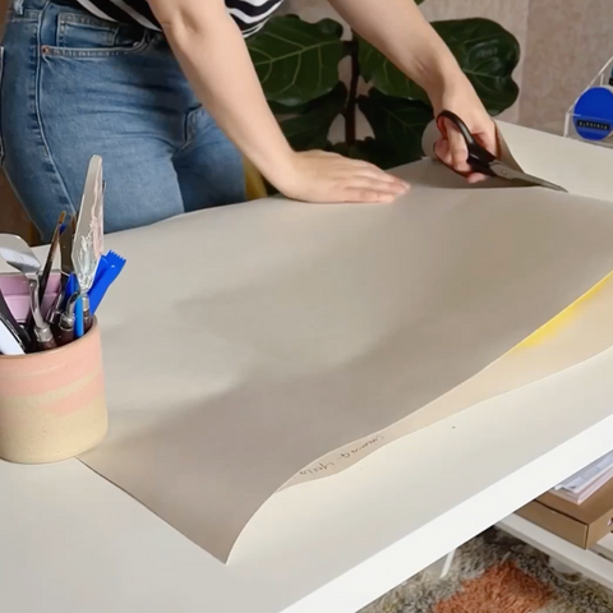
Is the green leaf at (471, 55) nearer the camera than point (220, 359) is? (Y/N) N.
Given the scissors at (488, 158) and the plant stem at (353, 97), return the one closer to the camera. The scissors.
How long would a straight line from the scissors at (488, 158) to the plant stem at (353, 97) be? 92.7 cm.
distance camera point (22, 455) 104.9 cm.
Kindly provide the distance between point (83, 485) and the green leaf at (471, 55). 142.6 cm.
